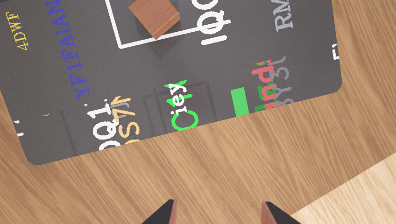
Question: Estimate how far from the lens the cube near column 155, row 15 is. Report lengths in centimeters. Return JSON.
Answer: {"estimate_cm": 20.3}

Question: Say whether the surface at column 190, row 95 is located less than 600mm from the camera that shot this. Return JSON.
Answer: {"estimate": true}

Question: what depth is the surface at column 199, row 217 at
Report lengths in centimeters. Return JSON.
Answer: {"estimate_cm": 27.0}

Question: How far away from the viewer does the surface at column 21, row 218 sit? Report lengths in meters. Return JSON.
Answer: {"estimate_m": 0.257}

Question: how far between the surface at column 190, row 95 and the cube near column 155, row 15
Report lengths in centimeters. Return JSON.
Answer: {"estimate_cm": 8.2}

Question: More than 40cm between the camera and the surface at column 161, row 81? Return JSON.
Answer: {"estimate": false}

